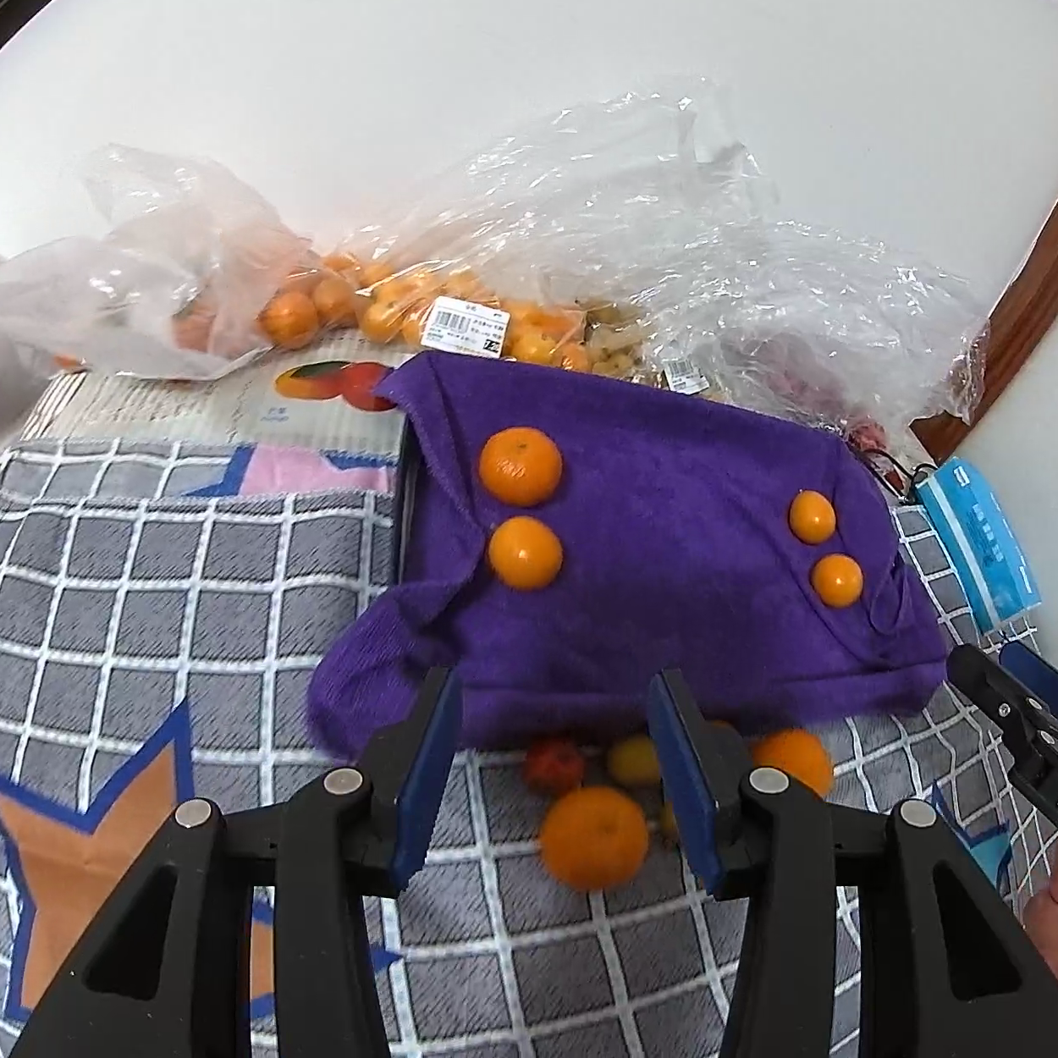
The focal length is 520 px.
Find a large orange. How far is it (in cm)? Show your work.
Position in the image: (519, 460)
Edges: (478, 466), (562, 466)
Size in pixels = 562 - 478 = 84 px
Actual size ≈ 4.2 cm
Depth = focal length × actual size / size in pixels = 520 × 4.2 / 84 = 26.0 cm
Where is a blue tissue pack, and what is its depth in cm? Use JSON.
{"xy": [998, 582], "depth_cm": 32.1}
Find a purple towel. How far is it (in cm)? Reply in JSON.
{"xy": [683, 559], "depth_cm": 28.2}
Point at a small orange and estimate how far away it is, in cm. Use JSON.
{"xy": [594, 834], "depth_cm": 16.3}
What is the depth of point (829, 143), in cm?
29.9
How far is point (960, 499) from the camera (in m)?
0.36
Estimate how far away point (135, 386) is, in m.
0.24
